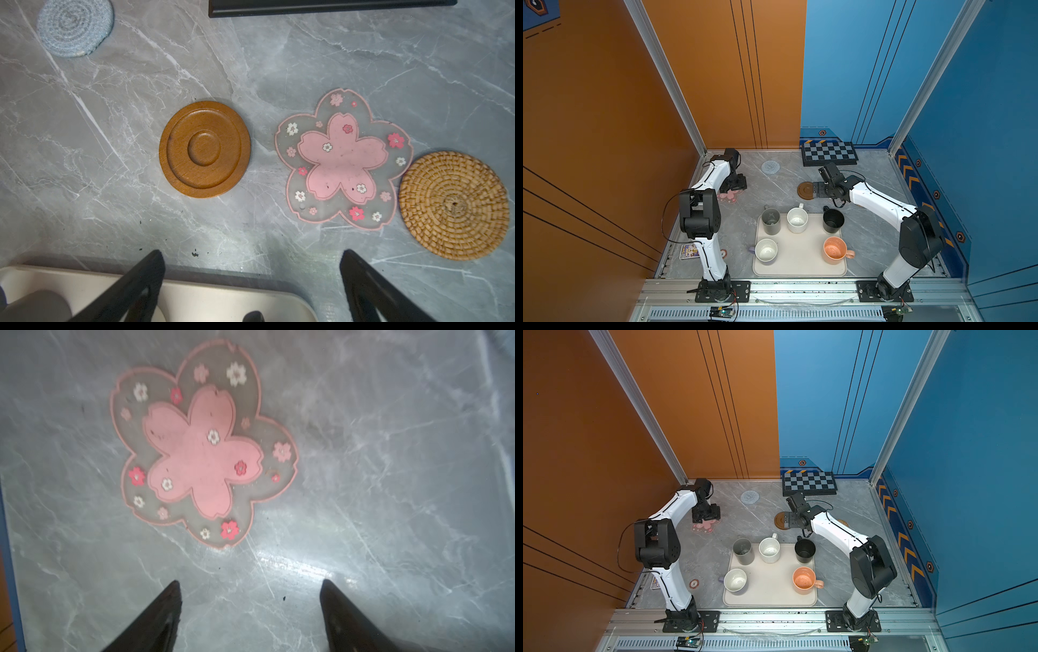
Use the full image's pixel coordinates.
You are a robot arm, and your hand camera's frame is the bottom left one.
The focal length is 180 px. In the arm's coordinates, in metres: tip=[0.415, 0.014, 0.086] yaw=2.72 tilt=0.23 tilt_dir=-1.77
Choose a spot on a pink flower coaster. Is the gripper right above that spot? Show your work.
Pink flower coaster: at (195, 453)
Going straight down, the gripper lands at: (253, 527)
Error right in the image ≈ -0.048 m
Error up in the image ≈ 0.063 m
Image right, in the arm's axes = (cos(yaw), sin(yaw)) = (cos(2.72), sin(2.72)) = (-0.912, 0.409)
Image up, in the arm's axes = (-sin(yaw), cos(yaw)) = (-0.409, -0.912)
Move = error right · image right + error up · image up = -0.048 · (-0.912, 0.409) + 0.063 · (-0.409, -0.912) = (0.018, -0.077) m
Goal = tip + move = (0.415, 0.014) + (0.018, -0.077) = (0.433, -0.063) m
Distance to move = √(0.018² + (-0.077)²) = 0.079 m
Lined up (within 0.02 m)? 0.079 ≥ 0.02, so no
